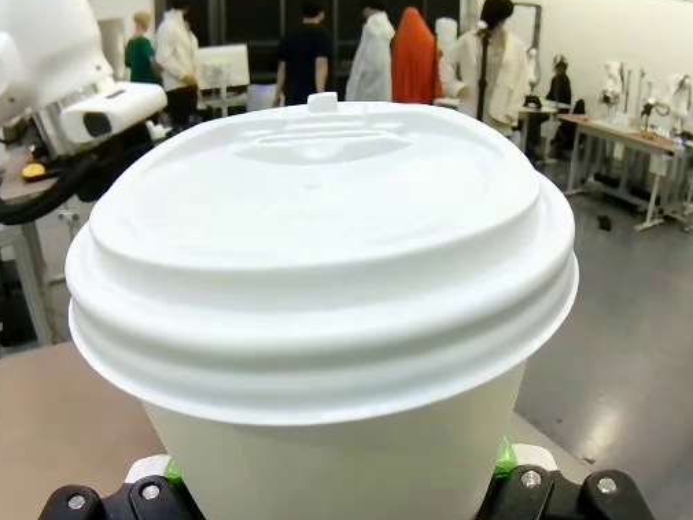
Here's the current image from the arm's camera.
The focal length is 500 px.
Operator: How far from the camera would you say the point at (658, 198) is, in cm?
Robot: About 437 centimetres from the camera.
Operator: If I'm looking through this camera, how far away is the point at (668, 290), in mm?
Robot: The camera is 2924 millimetres from the point at (668, 290).
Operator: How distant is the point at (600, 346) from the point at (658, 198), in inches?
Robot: That's roughly 116 inches.
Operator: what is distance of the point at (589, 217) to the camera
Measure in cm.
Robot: I'd say 422 centimetres.
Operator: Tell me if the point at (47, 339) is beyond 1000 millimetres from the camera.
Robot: yes
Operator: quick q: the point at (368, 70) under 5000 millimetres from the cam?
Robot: yes
